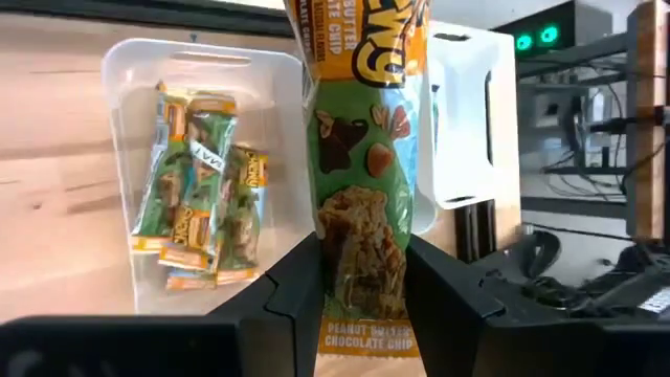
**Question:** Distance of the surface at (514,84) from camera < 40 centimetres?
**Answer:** no

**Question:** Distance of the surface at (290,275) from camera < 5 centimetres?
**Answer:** no

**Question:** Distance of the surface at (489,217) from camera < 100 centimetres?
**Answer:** yes

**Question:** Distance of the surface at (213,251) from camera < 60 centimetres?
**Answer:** yes

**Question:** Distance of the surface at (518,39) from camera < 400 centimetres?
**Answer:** yes

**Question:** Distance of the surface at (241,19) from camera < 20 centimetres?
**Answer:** no

